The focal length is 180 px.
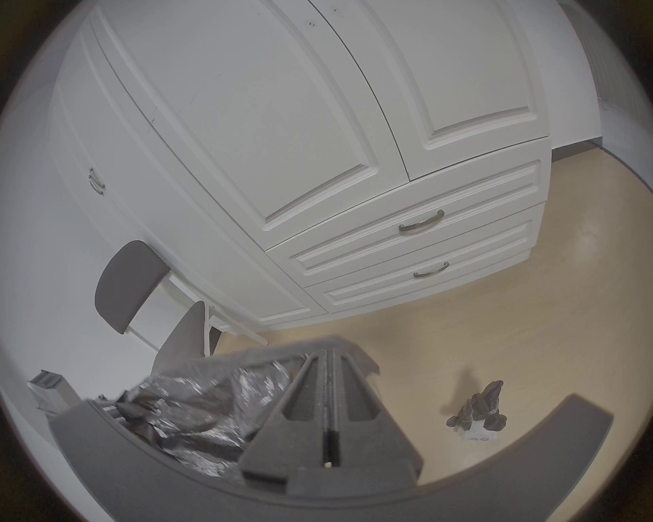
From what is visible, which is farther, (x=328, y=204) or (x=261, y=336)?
(x=261, y=336)

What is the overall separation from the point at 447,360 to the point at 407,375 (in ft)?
0.427

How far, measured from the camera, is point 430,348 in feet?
1.533

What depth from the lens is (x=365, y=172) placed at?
30.9 cm

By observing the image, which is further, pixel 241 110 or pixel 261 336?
pixel 261 336

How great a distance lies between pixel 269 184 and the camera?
337mm

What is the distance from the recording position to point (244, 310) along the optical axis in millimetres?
736

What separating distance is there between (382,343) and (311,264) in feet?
1.222

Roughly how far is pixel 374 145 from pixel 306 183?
0.485 ft

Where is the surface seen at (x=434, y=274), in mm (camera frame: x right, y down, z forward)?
(328, 40, 480)

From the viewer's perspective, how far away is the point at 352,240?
1.381ft

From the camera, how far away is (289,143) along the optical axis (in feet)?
0.919

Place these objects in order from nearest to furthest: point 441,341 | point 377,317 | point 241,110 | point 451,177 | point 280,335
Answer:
point 241,110
point 451,177
point 441,341
point 377,317
point 280,335

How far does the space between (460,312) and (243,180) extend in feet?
2.364

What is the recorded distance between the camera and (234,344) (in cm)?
97.8

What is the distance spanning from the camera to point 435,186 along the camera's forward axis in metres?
0.305

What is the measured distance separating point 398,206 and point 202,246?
55.6 cm

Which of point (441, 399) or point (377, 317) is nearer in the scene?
point (441, 399)

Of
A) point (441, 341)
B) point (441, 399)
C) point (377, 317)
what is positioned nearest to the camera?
point (441, 399)

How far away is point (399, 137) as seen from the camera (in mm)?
257

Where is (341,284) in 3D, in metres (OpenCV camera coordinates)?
(0.049, 0.074, 0.545)

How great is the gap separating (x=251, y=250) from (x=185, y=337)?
355 millimetres

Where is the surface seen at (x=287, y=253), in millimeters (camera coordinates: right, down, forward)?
(-105, -21, 467)
